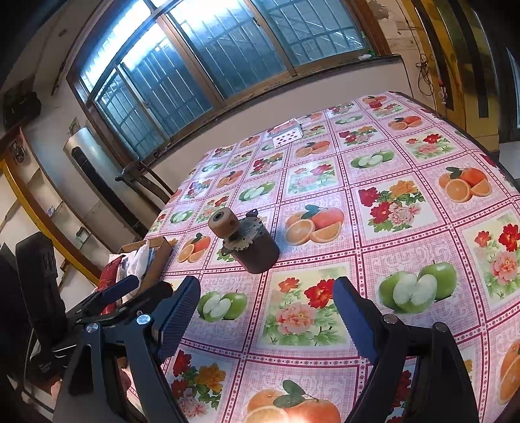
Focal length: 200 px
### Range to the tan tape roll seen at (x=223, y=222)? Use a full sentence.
From the lens, the tan tape roll seen at (x=223, y=222) is about 22.1 cm away.

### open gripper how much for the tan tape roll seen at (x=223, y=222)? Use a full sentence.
A gripper closing on the tan tape roll seen at (x=223, y=222) needs an opening of about 3.2 cm.

